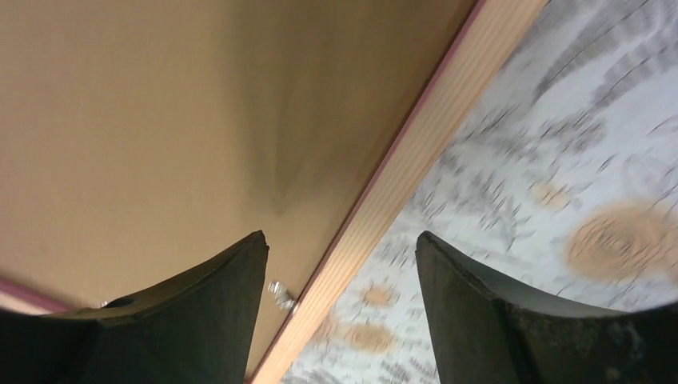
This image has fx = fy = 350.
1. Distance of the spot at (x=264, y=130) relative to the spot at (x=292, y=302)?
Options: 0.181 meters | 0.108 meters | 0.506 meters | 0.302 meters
0.108 meters
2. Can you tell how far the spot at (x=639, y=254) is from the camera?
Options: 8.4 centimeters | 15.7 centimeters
15.7 centimeters
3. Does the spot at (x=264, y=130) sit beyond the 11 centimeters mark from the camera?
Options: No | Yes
Yes
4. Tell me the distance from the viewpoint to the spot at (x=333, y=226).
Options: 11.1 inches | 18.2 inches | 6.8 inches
6.8 inches
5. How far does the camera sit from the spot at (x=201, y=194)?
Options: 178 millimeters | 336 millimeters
178 millimeters
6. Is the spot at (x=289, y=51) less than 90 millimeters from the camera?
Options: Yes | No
No
